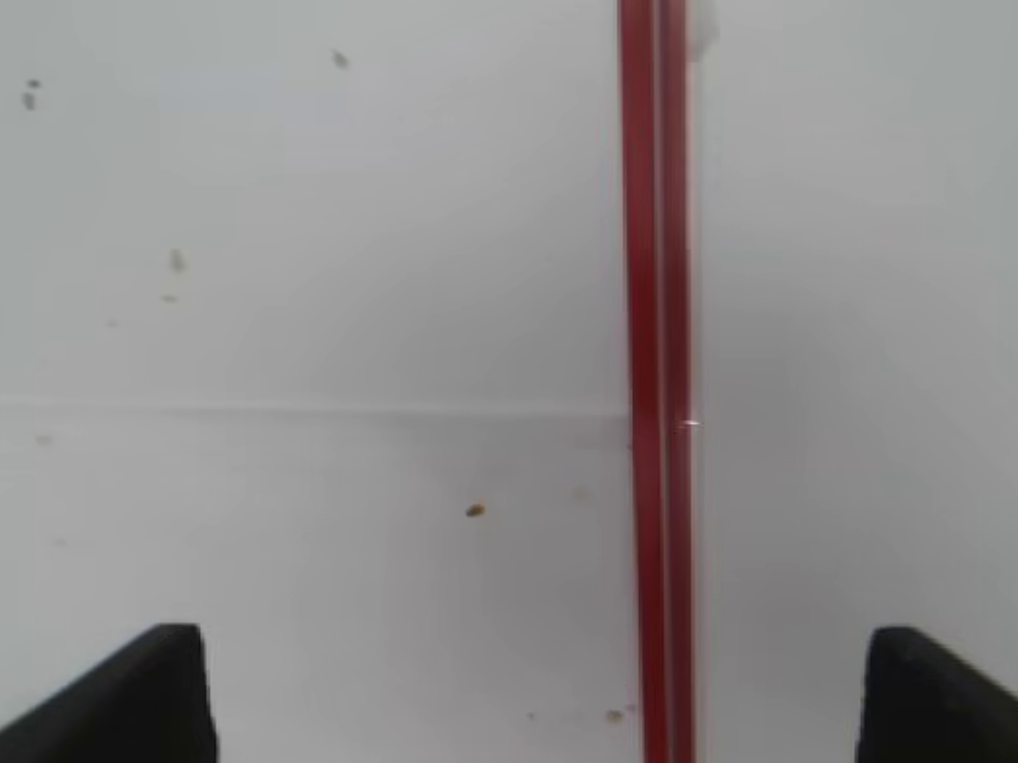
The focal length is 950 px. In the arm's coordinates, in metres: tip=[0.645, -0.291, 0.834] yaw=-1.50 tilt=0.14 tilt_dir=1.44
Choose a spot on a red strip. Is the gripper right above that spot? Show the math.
Red strip: at (653, 553)
Going straight down, the gripper lands at: (581, 502)
Offset right in the picture ≈ 0.013 m
Offset up in the picture ≈ -0.010 m
Picture right, in the arm's axes = (cos(yaw), sin(yaw)) = (cos(-1.50), sin(-1.50)) = (0.071, -0.997)
Picture up, in the arm's axes = (-sin(yaw), cos(yaw)) = (0.997, 0.071)
Move = offset right × picture right + offset up × picture up = 0.013 × (0.071, -0.997) + (-0.010) × (0.997, 0.071) = (-0.009, -0.014) m
Goal = tip + move = (0.645, -0.291) + (-0.009, -0.014) = (0.636, -0.305) m
Distance to move = √((-0.009)² + (-0.014)²) = 0.017 m
Lined up (within 0.02 m)? 0.017 < 0.02, so yes
